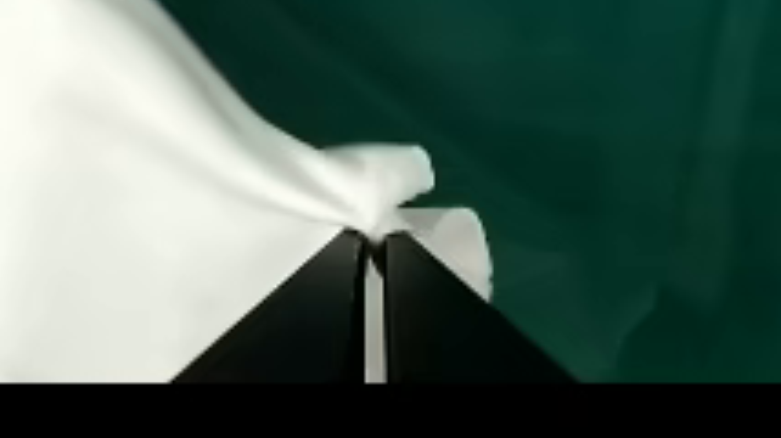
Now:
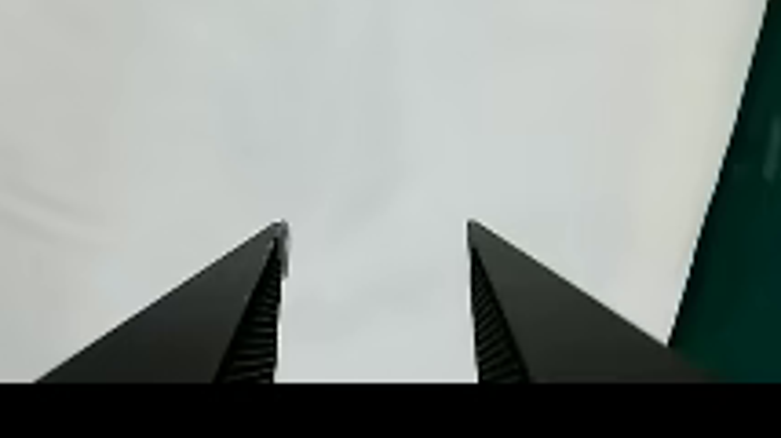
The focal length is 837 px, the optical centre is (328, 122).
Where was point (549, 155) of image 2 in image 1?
out of view
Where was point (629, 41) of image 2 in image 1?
out of view
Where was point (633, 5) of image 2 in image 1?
out of view
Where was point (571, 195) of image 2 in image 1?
out of view
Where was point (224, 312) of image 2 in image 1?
on the gripper
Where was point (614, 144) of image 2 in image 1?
out of view
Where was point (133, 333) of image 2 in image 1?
on the gripper
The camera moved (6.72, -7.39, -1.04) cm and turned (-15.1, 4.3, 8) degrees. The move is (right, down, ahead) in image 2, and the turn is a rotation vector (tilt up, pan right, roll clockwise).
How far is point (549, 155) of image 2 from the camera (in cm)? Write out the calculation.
Match in image 1: out of view, so can't triangulate
Depth ≈ 30.9 cm
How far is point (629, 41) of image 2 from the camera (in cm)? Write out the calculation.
Match in image 1: out of view, so can't triangulate
Depth ≈ 29.6 cm
